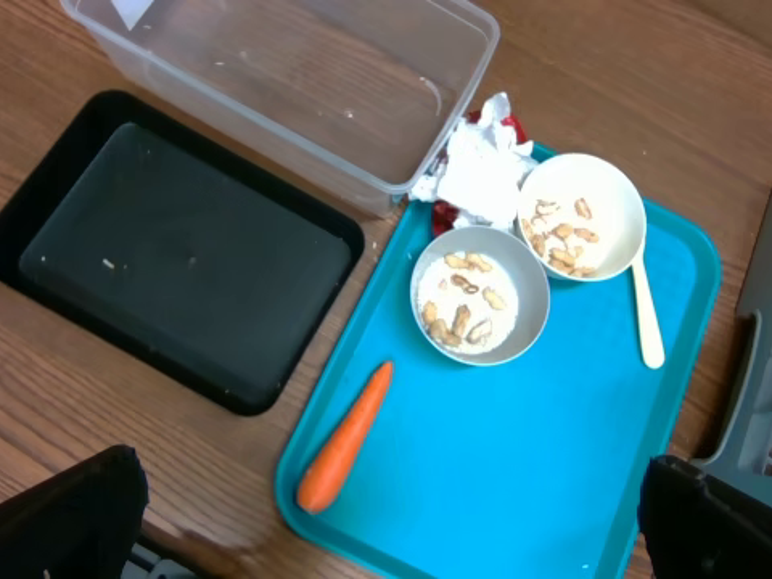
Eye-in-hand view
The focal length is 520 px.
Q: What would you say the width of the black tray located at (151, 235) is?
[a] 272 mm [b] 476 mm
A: [a] 272 mm
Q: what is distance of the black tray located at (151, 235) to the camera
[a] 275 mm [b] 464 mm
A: [b] 464 mm
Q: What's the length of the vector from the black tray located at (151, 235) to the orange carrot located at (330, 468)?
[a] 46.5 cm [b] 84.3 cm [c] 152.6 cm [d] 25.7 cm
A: [d] 25.7 cm
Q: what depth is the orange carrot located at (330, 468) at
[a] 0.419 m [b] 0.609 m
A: [a] 0.419 m
